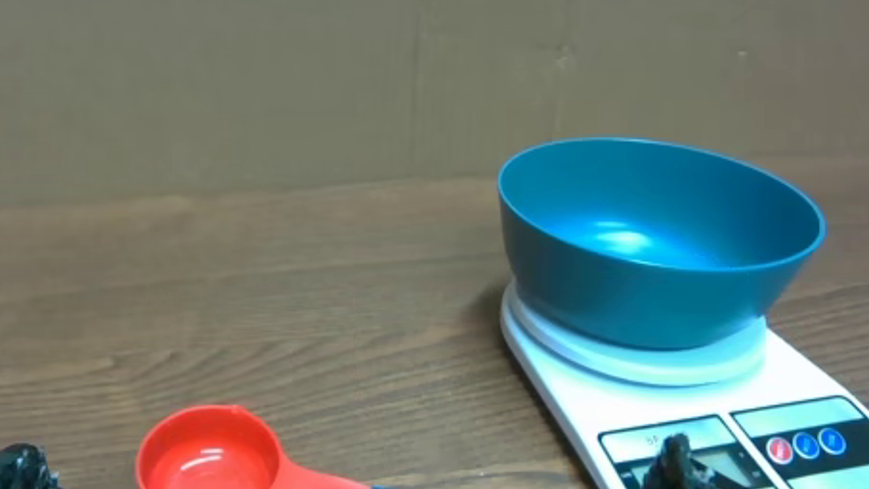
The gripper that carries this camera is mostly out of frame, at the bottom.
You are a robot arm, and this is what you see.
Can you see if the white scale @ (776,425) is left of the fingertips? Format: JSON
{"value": false}
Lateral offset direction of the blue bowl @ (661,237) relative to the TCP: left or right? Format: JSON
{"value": "right"}
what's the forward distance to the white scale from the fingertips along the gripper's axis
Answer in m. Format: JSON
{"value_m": 0.17}
